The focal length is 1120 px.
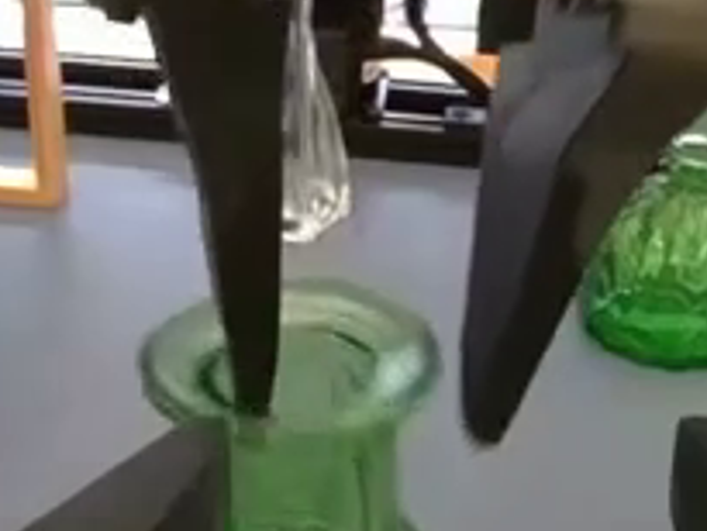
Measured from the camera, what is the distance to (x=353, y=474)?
17.6 centimetres

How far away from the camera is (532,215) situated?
0.188 metres

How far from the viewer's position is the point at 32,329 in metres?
0.423

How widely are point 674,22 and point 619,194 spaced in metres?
0.029

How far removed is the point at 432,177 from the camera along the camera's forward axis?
1.839 ft

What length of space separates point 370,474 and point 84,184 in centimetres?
38.3

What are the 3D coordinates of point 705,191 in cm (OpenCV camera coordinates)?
(13.0, -2.7, 41.3)

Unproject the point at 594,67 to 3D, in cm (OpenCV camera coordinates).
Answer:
(3.9, -3.2, 18.0)

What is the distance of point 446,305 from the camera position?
45.7 centimetres

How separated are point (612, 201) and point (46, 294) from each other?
0.309m

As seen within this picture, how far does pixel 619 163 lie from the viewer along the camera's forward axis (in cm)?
18.3

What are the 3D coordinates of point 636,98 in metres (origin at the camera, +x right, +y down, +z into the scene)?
(0.045, -0.026, 0.177)

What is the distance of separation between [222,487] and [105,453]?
0.910 ft

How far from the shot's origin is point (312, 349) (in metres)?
0.180

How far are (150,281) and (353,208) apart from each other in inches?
4.41

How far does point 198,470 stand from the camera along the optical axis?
0.091m

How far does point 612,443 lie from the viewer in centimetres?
38.5
